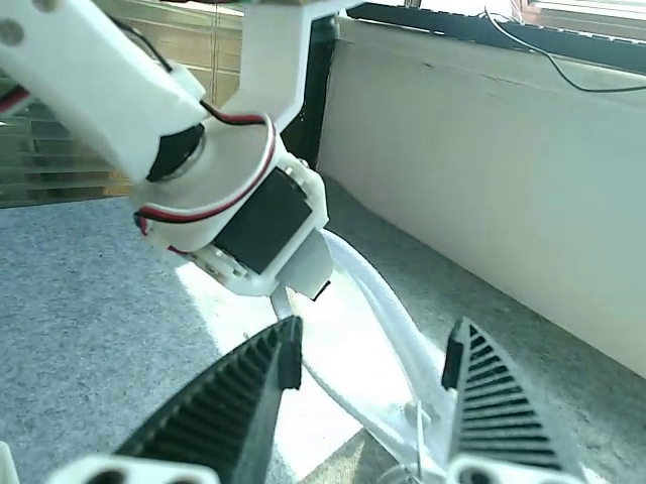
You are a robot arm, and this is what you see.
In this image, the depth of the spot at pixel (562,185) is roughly 48 cm.
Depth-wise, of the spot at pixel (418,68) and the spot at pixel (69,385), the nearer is the spot at pixel (69,385).
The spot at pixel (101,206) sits 61 cm from the camera.
